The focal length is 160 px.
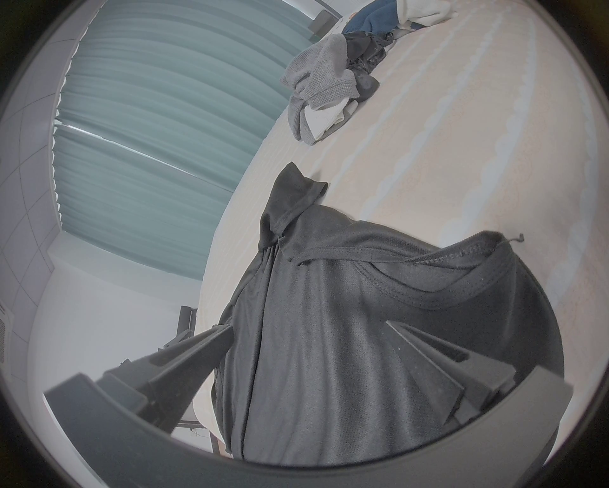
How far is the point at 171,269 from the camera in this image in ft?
6.57

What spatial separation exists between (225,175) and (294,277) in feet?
5.11

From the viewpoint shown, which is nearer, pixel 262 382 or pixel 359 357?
pixel 359 357

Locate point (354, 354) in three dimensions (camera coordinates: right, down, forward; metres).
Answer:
(0.040, 0.086, 0.111)

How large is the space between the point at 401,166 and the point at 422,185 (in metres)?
0.03

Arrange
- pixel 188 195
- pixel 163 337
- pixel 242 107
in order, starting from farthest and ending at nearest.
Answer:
pixel 163 337, pixel 188 195, pixel 242 107

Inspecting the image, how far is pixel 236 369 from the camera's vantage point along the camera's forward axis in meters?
0.25

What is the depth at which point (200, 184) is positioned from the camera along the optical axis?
1375 mm

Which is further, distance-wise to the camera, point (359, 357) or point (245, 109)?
point (245, 109)

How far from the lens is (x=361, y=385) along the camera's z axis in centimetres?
9.5

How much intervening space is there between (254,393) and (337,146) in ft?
1.28

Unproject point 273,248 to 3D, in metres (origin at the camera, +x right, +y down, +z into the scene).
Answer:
(-0.049, 0.007, 0.265)

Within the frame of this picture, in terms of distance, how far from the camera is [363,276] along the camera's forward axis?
130 millimetres

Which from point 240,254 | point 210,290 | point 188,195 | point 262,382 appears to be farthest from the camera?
point 188,195

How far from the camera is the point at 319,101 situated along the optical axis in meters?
0.21

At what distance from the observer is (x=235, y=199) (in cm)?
96.1

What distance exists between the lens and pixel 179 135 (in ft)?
3.33

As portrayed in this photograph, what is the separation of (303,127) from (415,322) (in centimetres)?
36.5

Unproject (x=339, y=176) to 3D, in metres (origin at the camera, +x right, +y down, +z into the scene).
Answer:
(0.046, -0.087, 0.201)

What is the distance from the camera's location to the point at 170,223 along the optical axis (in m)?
1.55

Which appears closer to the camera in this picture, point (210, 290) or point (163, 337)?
point (210, 290)

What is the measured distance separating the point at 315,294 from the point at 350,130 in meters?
0.24

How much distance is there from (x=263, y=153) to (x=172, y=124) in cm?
102.4
